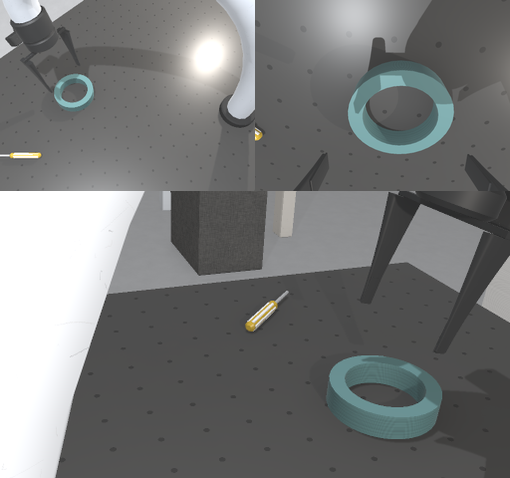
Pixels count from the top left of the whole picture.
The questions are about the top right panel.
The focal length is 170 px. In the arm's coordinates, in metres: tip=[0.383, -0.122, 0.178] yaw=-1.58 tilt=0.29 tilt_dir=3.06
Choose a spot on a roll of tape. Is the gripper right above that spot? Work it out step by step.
Roll of tape: at (405, 138)
Where the gripper would land: (394, 99)
Error right in the picture ≈ 0.013 m
Error up in the picture ≈ -0.045 m
Picture right, in the arm's axes = (cos(yaw), sin(yaw)) = (cos(-1.58), sin(-1.58)) = (-0.009, -1.000)
Picture up, in the arm's axes = (-sin(yaw), cos(yaw)) = (1.000, -0.009)
Move = error right × picture right + error up × picture up = 0.013 × (-0.009, -1.000) + (-0.045) × (1.000, -0.009) = (-0.045, -0.013) m
Target = tip + move = (0.383, -0.122) + (-0.045, -0.013) = (0.338, -0.135) m
Distance to move = √((-0.045)² + (-0.013)²) = 0.047 m
Lined up (within 0.02 m)? 0.047 ≥ 0.02, so no
